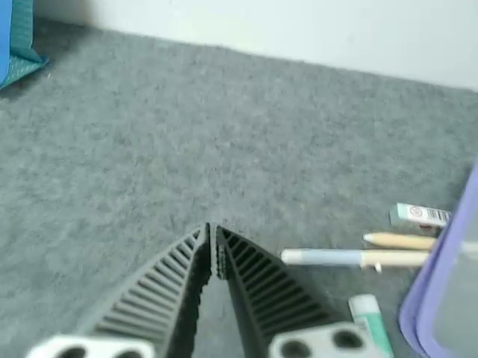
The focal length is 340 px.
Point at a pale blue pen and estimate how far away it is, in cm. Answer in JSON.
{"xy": [336, 258], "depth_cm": 26.4}
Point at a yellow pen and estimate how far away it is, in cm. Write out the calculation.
Pixel: (399, 239)
Endpoints: (363, 239), (434, 243)
Size in the image = √((434 − 363)² + (243 − 239)²) = 71 px
Physical size ≈ 5.8 cm
Distance = focal length × physical size / size in the image = 340 × 5.8 / 71 = 27.8 cm
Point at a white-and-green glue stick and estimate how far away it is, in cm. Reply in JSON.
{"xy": [367, 311], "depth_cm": 23.3}
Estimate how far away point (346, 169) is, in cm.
33.2
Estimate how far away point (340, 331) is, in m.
0.08
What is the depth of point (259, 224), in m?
0.29
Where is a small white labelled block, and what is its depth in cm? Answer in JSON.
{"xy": [420, 215], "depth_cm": 28.9}
